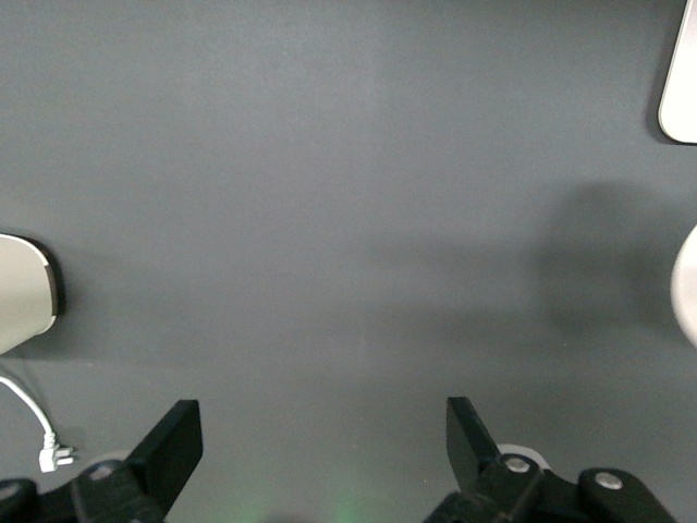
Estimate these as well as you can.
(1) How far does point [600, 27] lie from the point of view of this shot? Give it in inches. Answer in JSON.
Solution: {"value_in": 17.3}
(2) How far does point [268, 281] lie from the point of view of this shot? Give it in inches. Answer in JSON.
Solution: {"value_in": 21.2}
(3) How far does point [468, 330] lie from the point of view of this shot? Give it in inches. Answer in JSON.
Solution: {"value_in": 21.3}
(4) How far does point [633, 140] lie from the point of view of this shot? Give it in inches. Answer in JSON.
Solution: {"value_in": 18.4}
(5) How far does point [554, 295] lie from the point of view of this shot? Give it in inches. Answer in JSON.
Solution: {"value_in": 20.6}
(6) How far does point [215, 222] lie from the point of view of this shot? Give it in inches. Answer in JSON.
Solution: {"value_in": 20.5}
